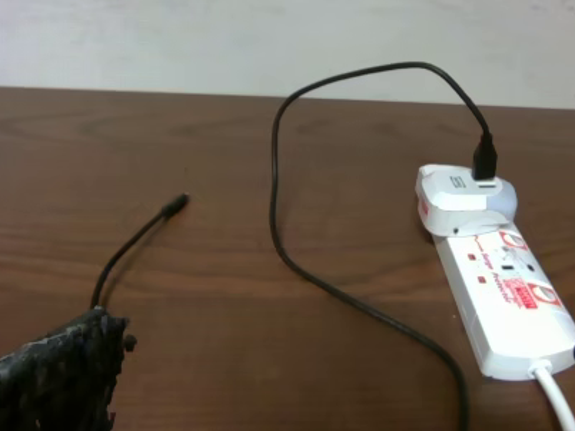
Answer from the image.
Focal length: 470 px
Compute the distance from the fingertips to the black plug at (485, 153).
Distance from the claw tips to the black plug at (485, 153) is estimated at 273 mm.
